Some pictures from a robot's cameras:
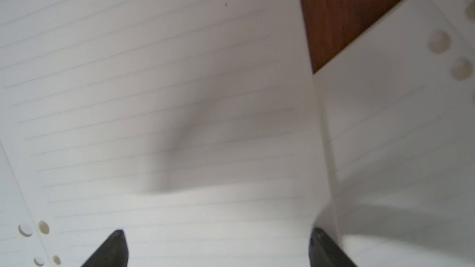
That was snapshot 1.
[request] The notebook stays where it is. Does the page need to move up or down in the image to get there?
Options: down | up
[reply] down
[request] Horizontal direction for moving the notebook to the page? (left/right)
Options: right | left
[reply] left
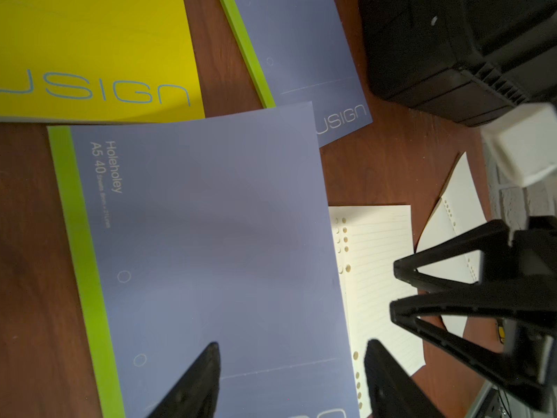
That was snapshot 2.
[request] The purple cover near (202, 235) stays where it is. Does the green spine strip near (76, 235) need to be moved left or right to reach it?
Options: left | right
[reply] right
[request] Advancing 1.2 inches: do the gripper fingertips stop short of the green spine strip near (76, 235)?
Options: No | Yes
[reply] Yes
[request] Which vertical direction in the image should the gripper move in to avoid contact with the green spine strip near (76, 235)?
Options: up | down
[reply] down
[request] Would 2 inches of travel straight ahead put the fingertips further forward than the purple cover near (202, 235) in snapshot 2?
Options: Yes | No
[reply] No
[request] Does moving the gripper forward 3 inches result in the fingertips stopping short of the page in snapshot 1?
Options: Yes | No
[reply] No
